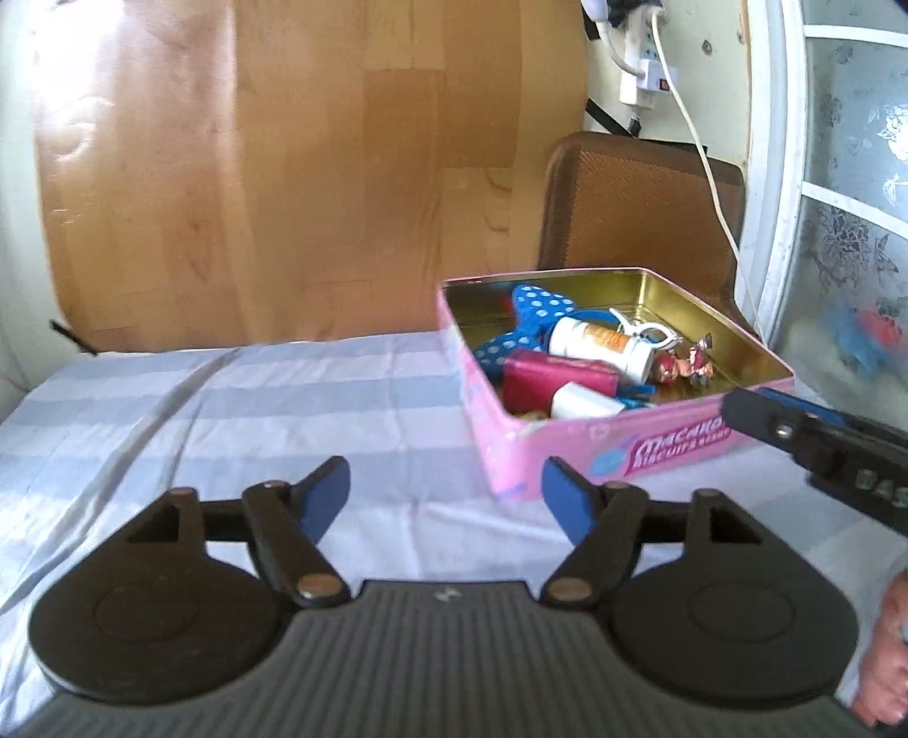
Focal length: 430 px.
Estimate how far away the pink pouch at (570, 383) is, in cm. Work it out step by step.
True size ≈ 9.9 cm
Edges: (504, 381), (618, 385)
Apparent size = √((618 - 504)² + (385 - 381)²) = 114 px
Depth = focal length × true size / apparent size = 430 × 9.9 / 114 = 37.3 cm
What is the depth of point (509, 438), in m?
0.267
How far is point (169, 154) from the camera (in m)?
0.373
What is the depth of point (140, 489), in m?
0.288
